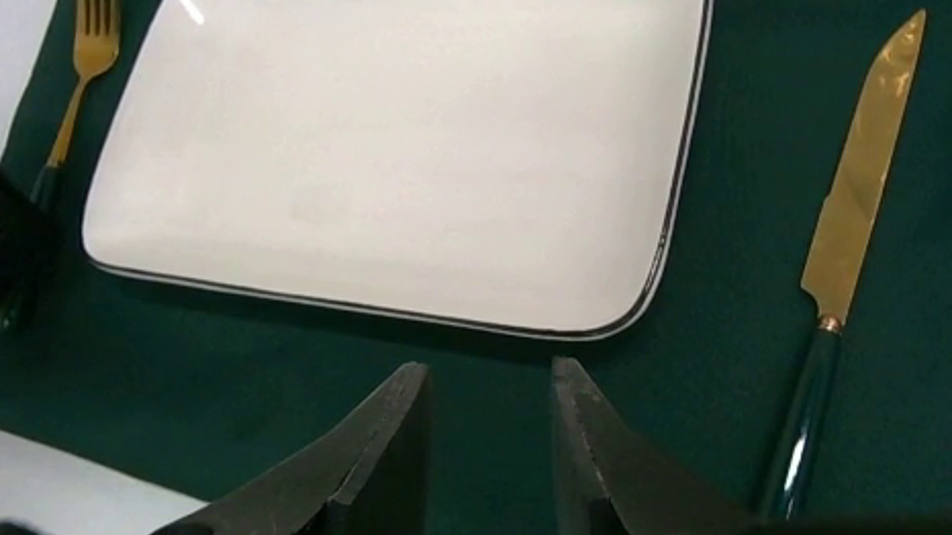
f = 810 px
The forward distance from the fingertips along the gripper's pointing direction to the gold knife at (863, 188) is 102 mm.
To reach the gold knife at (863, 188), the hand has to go right.
